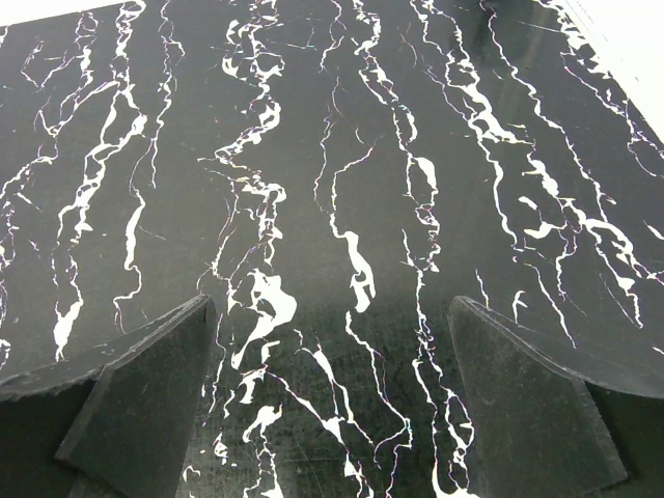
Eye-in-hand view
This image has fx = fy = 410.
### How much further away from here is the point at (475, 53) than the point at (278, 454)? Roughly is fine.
Around 12 centimetres

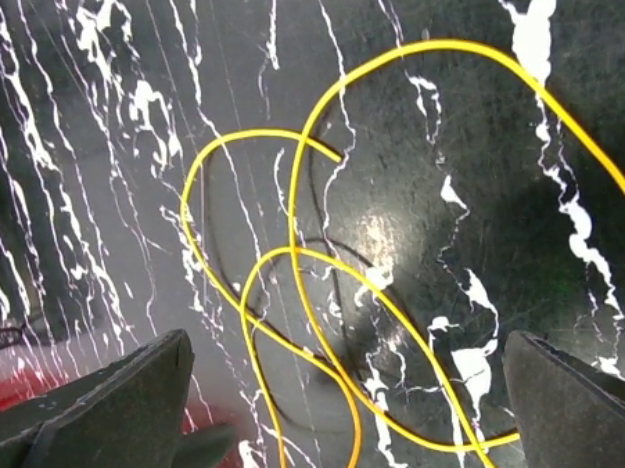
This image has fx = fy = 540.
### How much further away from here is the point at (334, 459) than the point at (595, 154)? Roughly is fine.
Around 10 centimetres

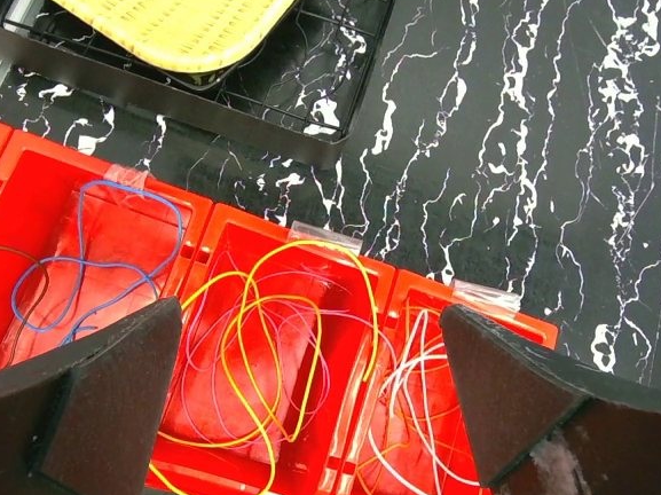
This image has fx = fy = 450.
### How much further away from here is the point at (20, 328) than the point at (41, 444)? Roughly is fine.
Around 21 centimetres

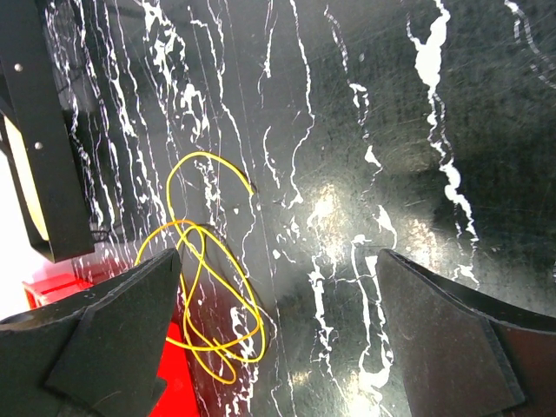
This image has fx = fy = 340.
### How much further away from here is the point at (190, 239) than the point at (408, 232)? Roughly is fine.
Around 15 centimetres

